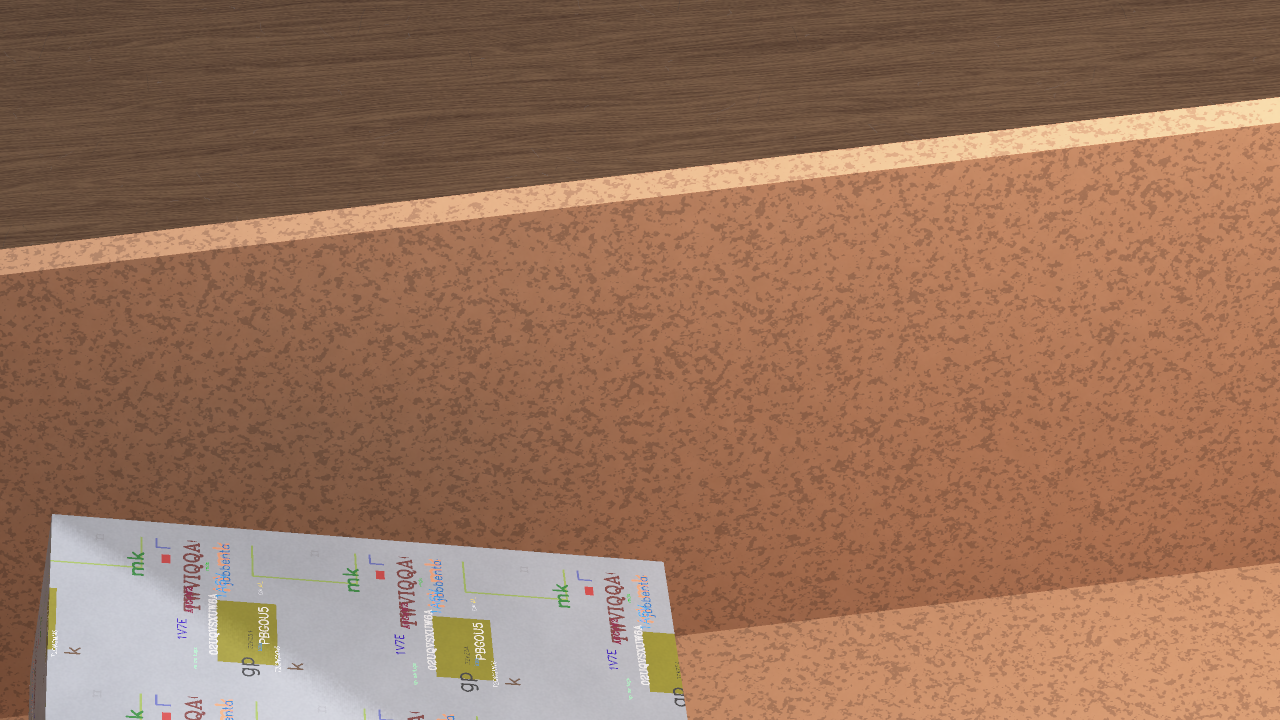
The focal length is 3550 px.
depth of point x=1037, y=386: 1.028 m.
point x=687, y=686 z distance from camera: 1.061 m.
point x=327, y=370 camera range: 1.000 m.
